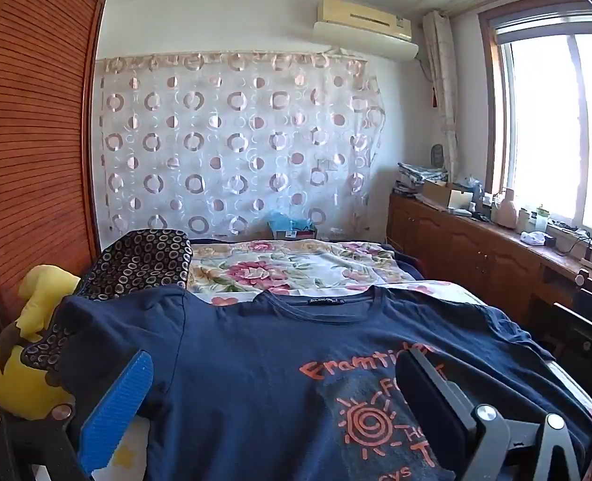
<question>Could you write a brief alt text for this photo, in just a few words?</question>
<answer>Robot grippers beside a navy T-shirt on a bed</answer>
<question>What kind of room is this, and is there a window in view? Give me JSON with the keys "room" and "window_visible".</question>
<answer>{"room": "bedroom", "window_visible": true}</answer>
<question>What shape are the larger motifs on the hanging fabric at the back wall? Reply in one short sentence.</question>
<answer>The larger motifs are round rings.</answer>
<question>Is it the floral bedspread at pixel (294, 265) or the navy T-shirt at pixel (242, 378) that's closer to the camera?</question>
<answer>the navy T-shirt</answer>
